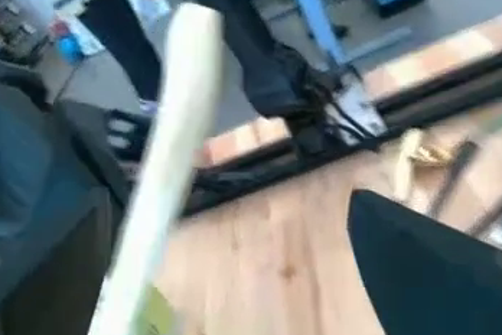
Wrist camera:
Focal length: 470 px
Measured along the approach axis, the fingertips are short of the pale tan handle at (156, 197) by 3.2 cm.
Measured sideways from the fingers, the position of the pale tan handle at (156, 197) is 2.1 cm left.
